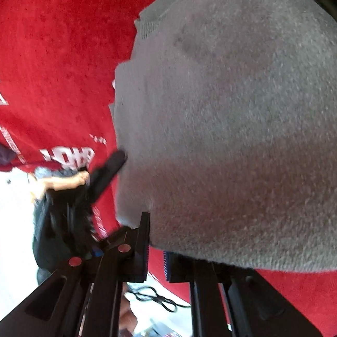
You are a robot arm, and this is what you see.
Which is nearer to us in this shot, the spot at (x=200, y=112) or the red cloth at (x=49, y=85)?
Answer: spot at (x=200, y=112)
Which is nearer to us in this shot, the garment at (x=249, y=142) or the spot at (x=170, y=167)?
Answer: garment at (x=249, y=142)
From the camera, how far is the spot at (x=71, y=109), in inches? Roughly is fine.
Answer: 13
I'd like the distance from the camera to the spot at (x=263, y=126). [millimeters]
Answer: 74
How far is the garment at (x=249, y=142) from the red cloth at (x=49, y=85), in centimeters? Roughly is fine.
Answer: 37
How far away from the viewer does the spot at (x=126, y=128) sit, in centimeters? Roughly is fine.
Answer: 22
